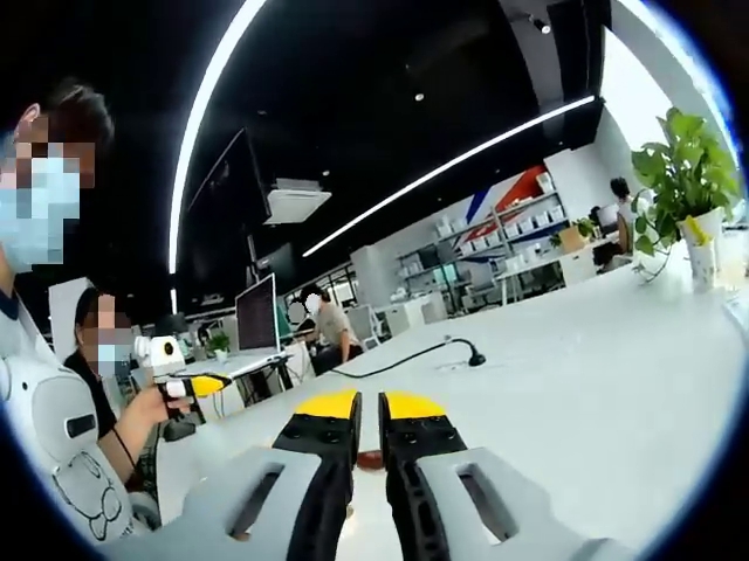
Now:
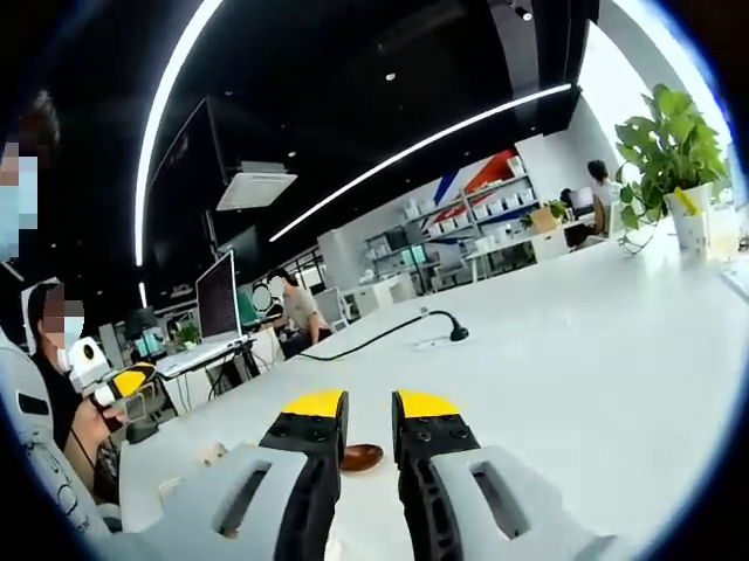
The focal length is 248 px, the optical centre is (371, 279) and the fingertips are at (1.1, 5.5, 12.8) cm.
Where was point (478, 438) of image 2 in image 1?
[465, 440]
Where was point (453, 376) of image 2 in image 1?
[466, 398]
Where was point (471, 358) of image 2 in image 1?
[486, 382]
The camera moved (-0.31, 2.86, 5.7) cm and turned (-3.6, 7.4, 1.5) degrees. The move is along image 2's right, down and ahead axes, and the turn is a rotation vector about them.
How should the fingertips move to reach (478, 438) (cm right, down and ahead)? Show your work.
Same point in image 1: (465, 440)
Lens distortion: too large to triangulate
Depth by eye ≈ 17.1 cm
Right of the camera ≈ 9.5 cm
Down from the camera ≈ 14.2 cm
From the fingertips = (right, down, depth) − fingertips = (9.5, 14.2, 17.1) − (1.1, 5.5, 12.8) = (8.4, 8.7, 4.3) cm
Is that point where the fingertips would close? no
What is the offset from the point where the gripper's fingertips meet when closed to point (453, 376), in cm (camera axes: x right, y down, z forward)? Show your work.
Same point in image 1: (466, 398)
Lens distortion: too large to triangulate
Depth by eye ≈ 30.5 cm
Right of the camera ≈ 11.2 cm
Down from the camera ≈ 13.2 cm
From the fingertips = (right, down, depth) − fingertips = (11.2, 13.2, 30.5) − (1.1, 5.5, 12.8) = (10.1, 7.7, 17.7) cm
Is that point where the fingertips would close? no
